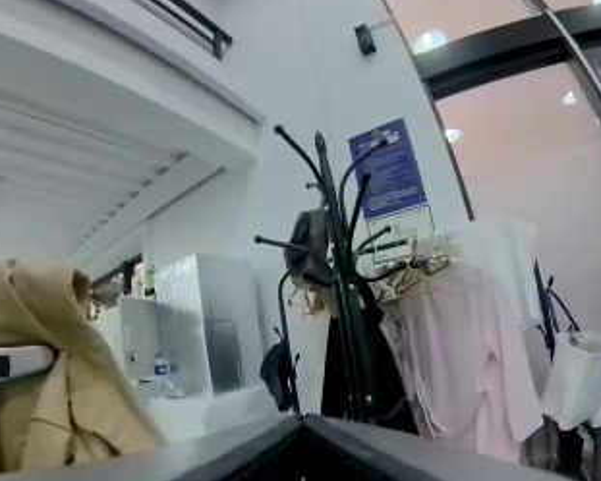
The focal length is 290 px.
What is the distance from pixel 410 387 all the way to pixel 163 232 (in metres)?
2.133

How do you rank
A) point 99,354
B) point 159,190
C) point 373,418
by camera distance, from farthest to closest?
point 159,190, point 373,418, point 99,354

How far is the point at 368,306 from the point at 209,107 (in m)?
1.383

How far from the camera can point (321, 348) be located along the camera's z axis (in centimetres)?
135.9

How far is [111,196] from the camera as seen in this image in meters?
2.395

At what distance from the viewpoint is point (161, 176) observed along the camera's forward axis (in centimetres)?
228.9

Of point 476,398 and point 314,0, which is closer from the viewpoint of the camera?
point 476,398

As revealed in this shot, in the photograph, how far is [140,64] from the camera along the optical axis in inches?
47.60

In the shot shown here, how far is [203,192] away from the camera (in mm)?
2101

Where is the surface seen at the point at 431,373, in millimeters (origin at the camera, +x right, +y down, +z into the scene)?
(503, 503, 982)

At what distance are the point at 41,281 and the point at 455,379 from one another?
1.142 metres

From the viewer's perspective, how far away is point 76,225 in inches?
108.20

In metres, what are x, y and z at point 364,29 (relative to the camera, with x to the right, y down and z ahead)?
(0.351, -1.209, 1.478)

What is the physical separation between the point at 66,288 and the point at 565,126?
1.994m

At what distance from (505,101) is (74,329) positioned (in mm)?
1996

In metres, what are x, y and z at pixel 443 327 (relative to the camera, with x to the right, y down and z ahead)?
(0.529, 0.314, 0.977)

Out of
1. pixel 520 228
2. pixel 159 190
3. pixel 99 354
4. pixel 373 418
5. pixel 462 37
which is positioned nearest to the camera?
pixel 99 354

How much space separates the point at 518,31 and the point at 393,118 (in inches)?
39.33

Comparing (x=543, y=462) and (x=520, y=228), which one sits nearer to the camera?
(x=520, y=228)

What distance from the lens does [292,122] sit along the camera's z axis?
173.7 centimetres

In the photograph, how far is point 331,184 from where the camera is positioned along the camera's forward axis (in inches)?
27.75

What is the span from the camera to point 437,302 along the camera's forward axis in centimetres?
100.3

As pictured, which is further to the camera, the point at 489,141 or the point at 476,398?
the point at 489,141
